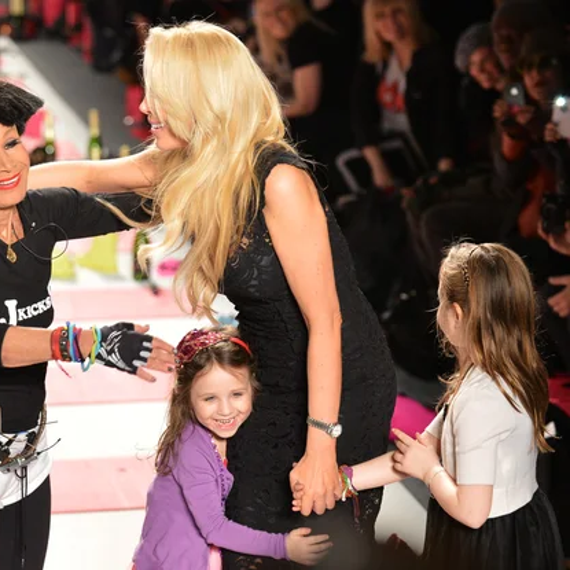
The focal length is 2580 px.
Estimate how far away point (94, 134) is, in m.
12.46
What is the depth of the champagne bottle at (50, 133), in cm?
1207.0
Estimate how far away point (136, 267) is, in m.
5.64
